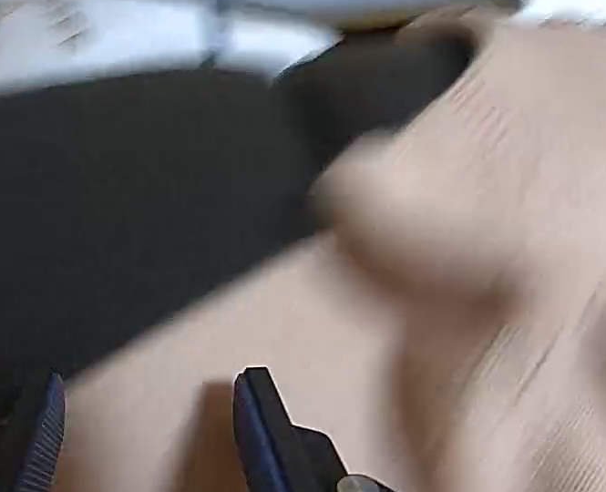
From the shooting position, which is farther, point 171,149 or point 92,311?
point 171,149

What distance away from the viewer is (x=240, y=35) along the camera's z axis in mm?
453

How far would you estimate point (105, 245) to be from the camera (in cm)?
18.6

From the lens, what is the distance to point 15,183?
19.9 centimetres

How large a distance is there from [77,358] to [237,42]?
1.177 ft

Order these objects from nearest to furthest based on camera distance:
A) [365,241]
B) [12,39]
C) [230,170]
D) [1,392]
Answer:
[1,392], [365,241], [230,170], [12,39]

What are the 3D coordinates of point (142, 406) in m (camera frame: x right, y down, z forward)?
(-0.042, 0.044, 0.143)

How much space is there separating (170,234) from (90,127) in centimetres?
7.0

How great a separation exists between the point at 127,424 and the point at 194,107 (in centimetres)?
14.3

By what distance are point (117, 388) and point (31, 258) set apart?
6.5 centimetres

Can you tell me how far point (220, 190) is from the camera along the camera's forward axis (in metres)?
0.205

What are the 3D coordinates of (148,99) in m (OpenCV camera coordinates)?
(-0.066, -0.065, 0.234)

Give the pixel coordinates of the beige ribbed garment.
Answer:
[570, 326]

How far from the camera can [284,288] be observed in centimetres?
17.2

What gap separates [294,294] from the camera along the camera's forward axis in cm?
17.1

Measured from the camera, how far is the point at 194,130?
0.223 meters

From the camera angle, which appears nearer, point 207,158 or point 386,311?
point 386,311

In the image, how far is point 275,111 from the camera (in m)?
0.236
